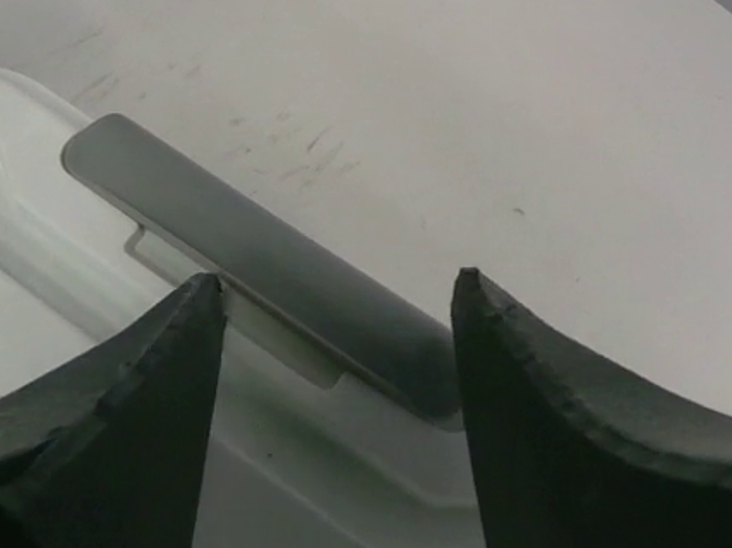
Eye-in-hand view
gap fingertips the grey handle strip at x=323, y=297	3 millimeters
